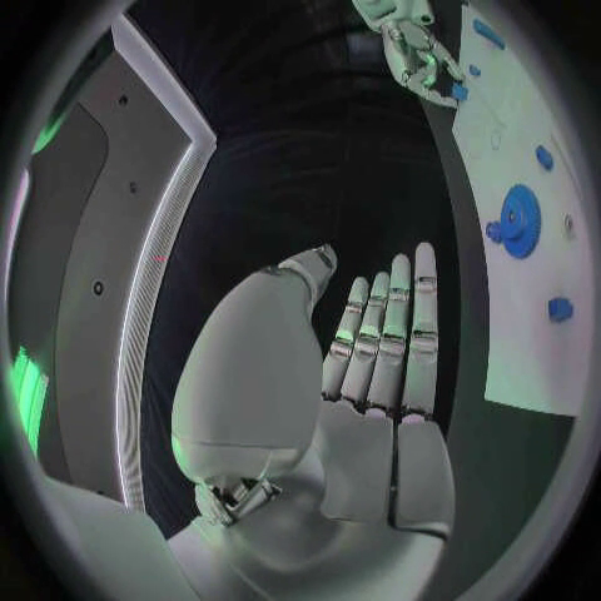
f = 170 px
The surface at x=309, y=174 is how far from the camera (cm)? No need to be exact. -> approximately 65 cm
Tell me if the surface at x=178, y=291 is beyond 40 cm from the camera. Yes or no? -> yes
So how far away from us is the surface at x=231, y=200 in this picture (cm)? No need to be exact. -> approximately 81 cm
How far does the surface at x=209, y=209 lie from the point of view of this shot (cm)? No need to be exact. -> approximately 88 cm
